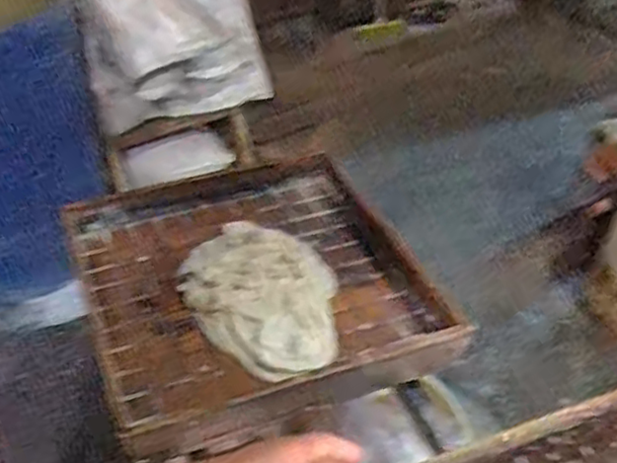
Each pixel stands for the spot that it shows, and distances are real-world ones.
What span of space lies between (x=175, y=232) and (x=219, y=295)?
0.672ft

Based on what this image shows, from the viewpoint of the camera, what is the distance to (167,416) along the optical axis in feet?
3.33

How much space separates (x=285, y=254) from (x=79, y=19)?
69.5 cm

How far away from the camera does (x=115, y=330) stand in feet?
3.77

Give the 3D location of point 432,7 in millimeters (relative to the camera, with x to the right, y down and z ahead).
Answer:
(476, -860, 2744)

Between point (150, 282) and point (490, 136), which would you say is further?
point (490, 136)

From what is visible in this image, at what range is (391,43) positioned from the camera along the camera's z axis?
2.69 m

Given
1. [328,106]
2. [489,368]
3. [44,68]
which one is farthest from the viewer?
[328,106]

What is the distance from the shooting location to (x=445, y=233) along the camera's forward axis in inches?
90.27

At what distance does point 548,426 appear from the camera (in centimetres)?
54.3

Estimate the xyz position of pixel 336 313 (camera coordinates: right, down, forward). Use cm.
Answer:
(4.7, 14.0, 119.2)

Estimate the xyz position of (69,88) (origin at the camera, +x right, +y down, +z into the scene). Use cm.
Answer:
(-57.6, -34.5, 167.6)

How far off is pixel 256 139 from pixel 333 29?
51.8cm

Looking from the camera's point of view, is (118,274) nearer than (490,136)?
Yes

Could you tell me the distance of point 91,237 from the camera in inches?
49.39

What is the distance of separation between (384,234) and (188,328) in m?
0.41

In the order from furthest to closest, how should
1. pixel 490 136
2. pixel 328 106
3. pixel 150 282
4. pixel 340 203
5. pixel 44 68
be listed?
pixel 328 106, pixel 490 136, pixel 44 68, pixel 340 203, pixel 150 282

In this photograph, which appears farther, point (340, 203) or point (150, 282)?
point (340, 203)

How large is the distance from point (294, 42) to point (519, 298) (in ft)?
4.01

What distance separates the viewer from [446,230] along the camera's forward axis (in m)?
2.30

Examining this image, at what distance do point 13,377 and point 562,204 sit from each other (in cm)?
168.3

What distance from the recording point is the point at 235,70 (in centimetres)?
187.2

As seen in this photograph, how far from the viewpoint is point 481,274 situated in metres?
2.26
